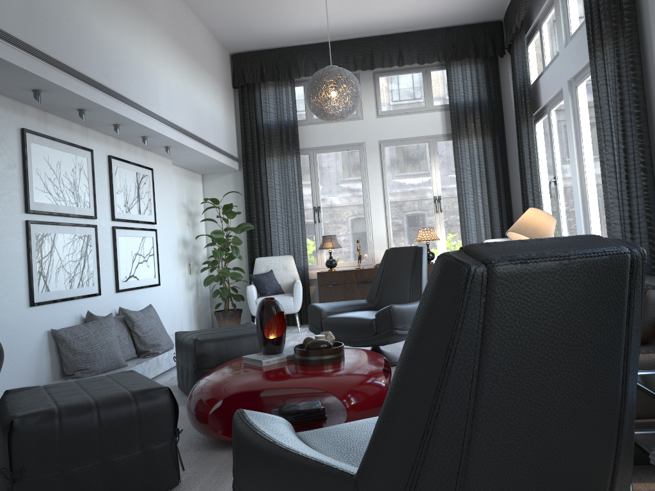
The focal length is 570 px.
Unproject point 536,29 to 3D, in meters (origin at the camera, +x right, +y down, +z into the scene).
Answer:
(2.08, -1.92, 5.63)

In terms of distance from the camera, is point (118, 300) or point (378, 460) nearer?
point (378, 460)

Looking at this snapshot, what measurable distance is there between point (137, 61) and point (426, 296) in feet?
13.1

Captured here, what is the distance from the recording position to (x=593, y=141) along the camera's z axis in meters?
4.39

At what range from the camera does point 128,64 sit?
412 cm

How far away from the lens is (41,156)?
361cm

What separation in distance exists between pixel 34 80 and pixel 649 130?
3.50 m

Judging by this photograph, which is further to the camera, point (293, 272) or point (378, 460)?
point (293, 272)

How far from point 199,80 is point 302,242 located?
2.16m

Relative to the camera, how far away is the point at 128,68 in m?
4.12

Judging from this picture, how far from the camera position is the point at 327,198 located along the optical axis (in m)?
6.77

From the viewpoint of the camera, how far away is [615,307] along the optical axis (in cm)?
91

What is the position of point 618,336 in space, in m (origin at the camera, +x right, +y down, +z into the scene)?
(0.48, 0.19, 0.93)

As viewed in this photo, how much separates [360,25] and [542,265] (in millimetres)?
5922

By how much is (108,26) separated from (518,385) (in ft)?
12.6

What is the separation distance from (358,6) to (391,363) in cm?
372

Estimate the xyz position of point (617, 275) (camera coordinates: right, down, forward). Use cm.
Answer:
(46, 8, 90)

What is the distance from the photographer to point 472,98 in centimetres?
648

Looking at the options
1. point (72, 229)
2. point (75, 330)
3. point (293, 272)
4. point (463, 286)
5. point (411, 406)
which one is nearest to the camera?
point (463, 286)

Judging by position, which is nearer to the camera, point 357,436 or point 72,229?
point 357,436

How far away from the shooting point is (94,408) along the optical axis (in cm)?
195

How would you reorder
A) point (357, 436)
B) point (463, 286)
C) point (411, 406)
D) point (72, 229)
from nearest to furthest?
point (463, 286), point (411, 406), point (357, 436), point (72, 229)

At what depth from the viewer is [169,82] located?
4.87 metres
